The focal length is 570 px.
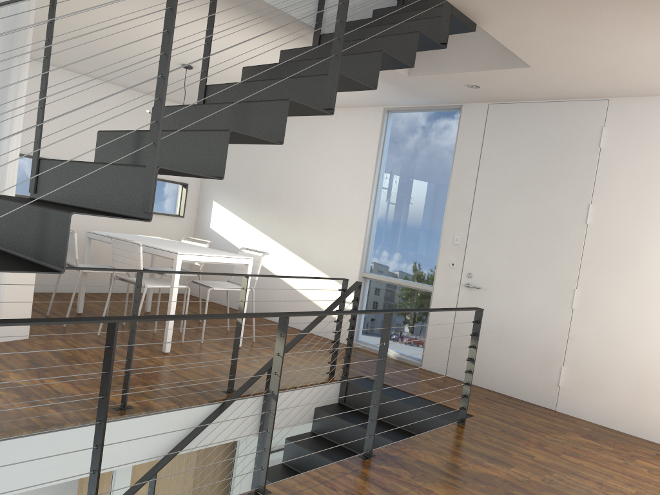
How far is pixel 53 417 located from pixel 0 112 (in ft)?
4.95

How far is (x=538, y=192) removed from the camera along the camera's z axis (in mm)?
4185

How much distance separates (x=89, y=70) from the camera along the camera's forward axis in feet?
17.8

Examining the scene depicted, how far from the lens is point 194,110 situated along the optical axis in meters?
2.45

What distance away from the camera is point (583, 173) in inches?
157

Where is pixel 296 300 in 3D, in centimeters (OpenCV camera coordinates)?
(-33, 38, 575)

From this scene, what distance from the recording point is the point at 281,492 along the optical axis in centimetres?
224

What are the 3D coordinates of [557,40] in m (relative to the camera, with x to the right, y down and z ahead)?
(1.20, -1.17, 3.02)

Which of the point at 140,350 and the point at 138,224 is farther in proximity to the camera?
the point at 138,224

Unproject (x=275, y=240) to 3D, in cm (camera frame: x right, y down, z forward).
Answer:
(-57, -23, 600)

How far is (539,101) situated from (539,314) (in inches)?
61.8

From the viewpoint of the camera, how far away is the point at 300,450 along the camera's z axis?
362 cm

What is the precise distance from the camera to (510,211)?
14.2ft

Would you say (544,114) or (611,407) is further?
(544,114)

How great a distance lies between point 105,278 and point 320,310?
244cm

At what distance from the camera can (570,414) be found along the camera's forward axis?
397 cm

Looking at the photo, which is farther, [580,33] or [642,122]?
[642,122]

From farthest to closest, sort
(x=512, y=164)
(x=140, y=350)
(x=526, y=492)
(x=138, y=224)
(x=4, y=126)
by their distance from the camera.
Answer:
(x=138, y=224) > (x=512, y=164) > (x=140, y=350) > (x=4, y=126) > (x=526, y=492)

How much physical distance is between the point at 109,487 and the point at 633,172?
4.04 meters

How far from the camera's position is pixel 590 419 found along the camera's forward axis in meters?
3.88

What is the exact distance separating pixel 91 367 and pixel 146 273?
3159 millimetres

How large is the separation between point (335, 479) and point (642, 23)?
98.3 inches

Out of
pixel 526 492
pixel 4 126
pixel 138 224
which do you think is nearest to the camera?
pixel 526 492
